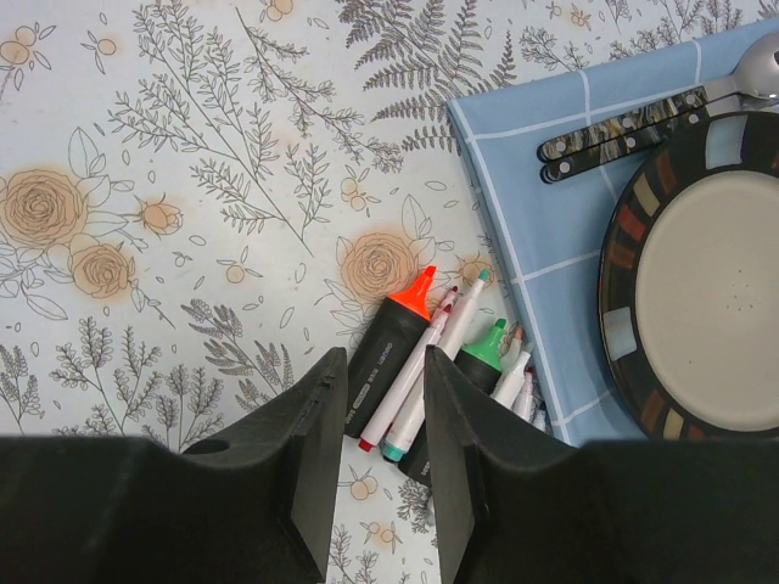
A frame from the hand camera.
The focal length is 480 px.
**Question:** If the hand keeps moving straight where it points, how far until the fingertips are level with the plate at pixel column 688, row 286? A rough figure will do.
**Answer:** Approximately 11 cm

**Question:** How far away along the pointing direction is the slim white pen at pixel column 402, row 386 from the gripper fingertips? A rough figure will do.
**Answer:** Approximately 4 cm

